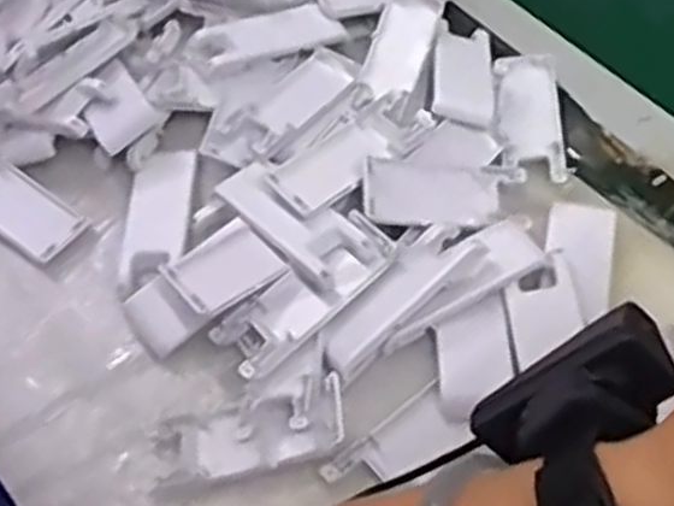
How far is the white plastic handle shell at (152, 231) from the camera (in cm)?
57.2
